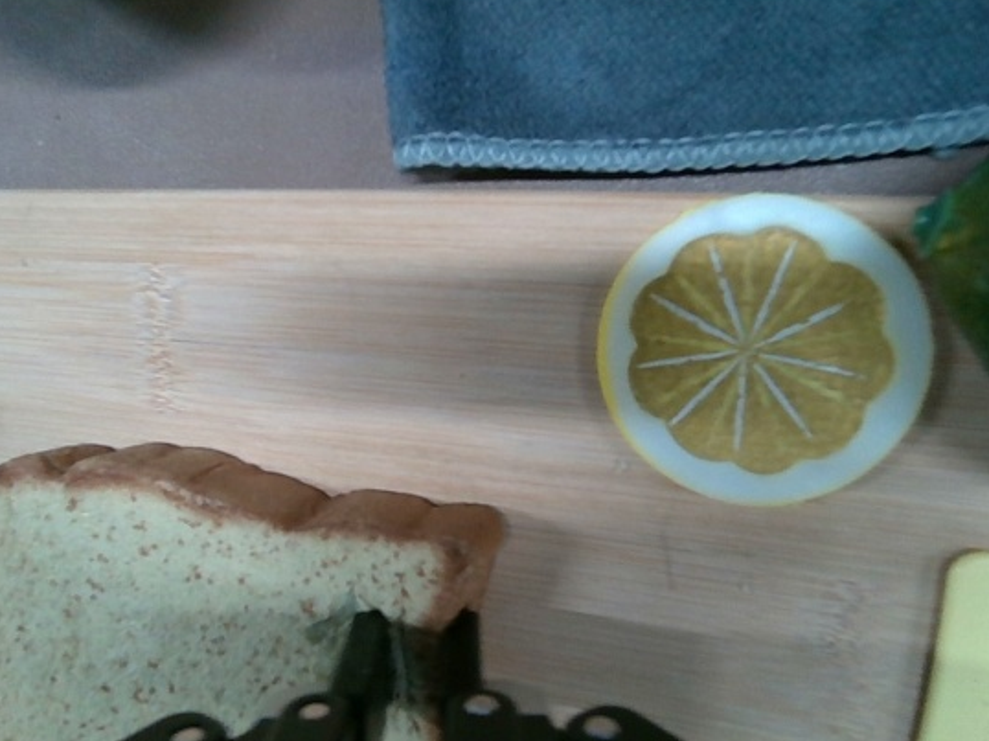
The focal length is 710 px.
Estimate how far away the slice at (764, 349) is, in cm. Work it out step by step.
Actual size ≈ 5.8 cm
Edges: (600, 349), (931, 349)
Apparent size = 931 - 600 = 331 px
Distance from the camera = focal length × actual size / apparent size = 710 × 5.8 / 331 = 12.4 cm
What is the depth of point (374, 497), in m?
0.161
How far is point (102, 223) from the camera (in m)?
0.172
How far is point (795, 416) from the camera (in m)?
0.132
